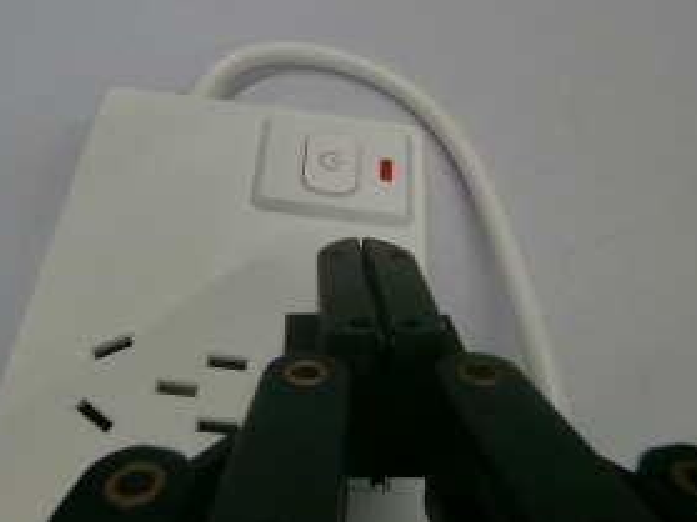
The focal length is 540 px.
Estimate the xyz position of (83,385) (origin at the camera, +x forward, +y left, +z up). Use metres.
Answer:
(0.102, 0.052, -0.024)

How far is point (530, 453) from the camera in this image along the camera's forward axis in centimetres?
6.0

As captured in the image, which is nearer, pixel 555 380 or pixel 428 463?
pixel 428 463

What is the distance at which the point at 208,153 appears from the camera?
0.131 meters

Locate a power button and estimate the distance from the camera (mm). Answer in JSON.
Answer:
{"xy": [333, 166], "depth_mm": 133}

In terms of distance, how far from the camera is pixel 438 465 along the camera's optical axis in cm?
7.5

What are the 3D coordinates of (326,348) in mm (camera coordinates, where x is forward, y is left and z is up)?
(80, 4, -13)

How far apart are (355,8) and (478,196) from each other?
0.090 m

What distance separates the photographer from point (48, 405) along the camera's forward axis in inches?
3.92

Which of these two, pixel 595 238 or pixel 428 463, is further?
pixel 595 238

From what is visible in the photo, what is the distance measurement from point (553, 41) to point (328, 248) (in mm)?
145

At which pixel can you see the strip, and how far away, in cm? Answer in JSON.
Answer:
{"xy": [151, 243], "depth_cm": 11.8}

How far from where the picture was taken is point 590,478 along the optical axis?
57 mm

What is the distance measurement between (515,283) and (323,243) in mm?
60

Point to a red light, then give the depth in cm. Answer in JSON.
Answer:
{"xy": [385, 171], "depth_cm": 13.6}

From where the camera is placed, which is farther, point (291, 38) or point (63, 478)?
point (291, 38)

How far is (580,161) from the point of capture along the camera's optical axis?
0.183m

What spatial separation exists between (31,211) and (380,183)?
96 millimetres

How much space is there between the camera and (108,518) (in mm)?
52

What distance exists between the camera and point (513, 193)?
172mm
